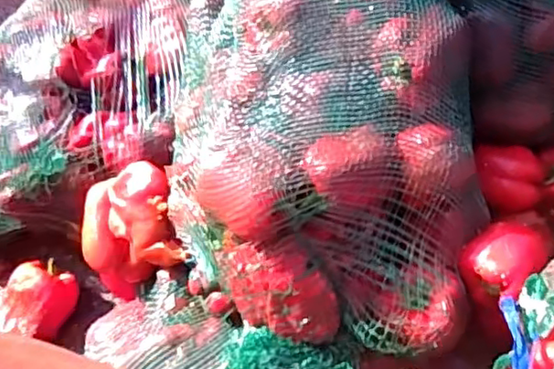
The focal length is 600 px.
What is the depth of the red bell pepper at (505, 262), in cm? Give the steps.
Endpoints: (538, 226), (470, 297)
Actual size ≈ 11.1 cm
Size in pixels = √((538 - 470)² + (297 - 226)²) = 98 px
Depth = focal length × actual size / size in pixels = 600 × 11.1 / 98 = 68.0 cm
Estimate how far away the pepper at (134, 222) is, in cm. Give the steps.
Endpoints: (134, 162), (134, 298)
Actual size ≈ 16.3 cm
Size in pixels = 298 - 162 = 136 px
Depth = focal length × actual size / size in pixels = 600 × 16.3 / 136 = 71.9 cm
